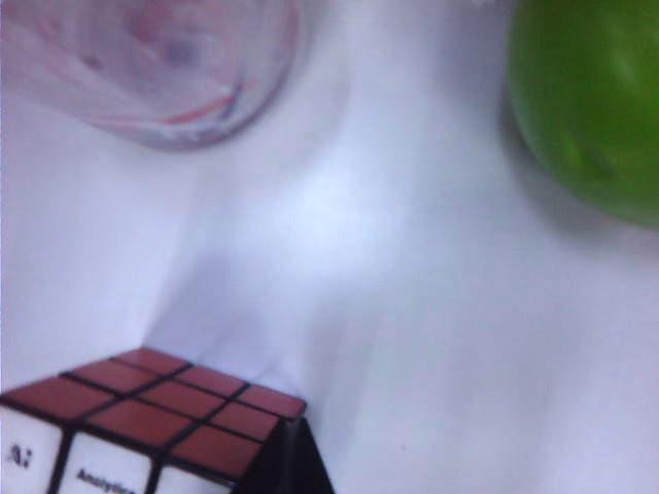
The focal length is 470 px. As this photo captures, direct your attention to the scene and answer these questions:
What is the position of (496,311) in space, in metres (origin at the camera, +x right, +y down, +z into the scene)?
(0.048, 0.020, 0.139)

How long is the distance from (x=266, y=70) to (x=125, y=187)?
0.198 ft

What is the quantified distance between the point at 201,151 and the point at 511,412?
124 millimetres

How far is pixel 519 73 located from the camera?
100mm

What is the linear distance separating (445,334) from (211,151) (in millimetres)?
93

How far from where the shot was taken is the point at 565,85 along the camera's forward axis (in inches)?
3.44

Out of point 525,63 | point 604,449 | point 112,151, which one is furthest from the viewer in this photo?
point 112,151

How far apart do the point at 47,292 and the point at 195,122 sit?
0.086 m

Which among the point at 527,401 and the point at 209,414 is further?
the point at 527,401

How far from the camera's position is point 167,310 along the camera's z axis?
151 mm

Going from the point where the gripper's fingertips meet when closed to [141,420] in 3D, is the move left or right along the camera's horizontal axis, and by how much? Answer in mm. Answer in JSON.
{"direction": "left", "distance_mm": 34}

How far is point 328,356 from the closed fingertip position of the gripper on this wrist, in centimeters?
4.9

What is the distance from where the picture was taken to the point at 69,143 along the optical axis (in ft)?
0.517

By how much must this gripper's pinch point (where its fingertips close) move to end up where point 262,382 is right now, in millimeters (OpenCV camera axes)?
(-14, 6, 51)

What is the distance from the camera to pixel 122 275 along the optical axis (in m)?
0.154

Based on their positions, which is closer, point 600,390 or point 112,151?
point 600,390

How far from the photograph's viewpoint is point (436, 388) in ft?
0.460

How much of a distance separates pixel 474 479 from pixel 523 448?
0.056ft

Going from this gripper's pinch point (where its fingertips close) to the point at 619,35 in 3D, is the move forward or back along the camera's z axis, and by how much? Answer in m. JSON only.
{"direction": "back", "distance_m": 0.018}

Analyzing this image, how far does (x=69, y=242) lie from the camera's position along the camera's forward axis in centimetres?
15.6

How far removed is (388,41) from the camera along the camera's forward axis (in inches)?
5.76

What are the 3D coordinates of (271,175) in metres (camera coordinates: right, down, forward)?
(-0.020, -0.022, 0.149)

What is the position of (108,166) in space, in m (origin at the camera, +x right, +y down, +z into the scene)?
(-0.075, -0.026, 0.156)

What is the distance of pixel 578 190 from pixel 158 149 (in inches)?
4.87

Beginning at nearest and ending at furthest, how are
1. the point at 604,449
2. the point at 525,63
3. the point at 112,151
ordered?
the point at 525,63 → the point at 604,449 → the point at 112,151

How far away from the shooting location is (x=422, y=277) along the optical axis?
5.60 inches

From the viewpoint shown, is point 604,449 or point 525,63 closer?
point 525,63
